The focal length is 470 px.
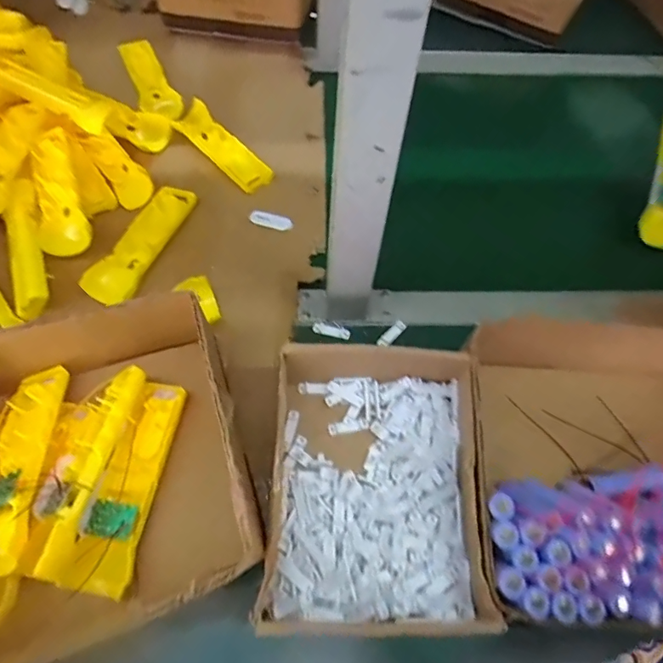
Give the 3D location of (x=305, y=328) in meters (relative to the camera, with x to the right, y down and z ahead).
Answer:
(-0.027, -0.003, 0.489)

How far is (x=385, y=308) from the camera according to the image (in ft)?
1.648

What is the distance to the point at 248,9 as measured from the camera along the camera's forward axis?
631mm

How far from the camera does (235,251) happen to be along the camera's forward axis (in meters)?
0.530

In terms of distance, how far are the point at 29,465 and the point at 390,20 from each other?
382mm

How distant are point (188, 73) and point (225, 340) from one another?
1.552 ft

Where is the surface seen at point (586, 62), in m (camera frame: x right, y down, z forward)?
(0.366, -0.386, 0.680)

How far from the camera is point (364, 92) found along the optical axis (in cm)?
27.2

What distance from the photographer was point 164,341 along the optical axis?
1.352 ft

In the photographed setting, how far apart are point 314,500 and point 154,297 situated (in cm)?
21.3

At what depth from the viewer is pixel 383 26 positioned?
0.239 meters

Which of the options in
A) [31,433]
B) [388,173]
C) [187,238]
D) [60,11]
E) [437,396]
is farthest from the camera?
[60,11]

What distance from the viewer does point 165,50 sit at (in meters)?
0.698

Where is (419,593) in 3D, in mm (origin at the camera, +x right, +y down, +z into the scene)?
(65, 194, 351)

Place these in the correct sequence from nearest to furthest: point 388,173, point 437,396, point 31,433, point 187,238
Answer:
point 388,173, point 31,433, point 437,396, point 187,238

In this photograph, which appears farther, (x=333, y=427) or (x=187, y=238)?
(x=187, y=238)

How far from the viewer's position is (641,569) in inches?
13.14

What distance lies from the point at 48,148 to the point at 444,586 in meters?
0.582

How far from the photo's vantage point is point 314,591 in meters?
0.351

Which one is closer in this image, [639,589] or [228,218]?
[639,589]

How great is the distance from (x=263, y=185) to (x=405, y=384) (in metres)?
0.298

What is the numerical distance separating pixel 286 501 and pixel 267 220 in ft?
1.013
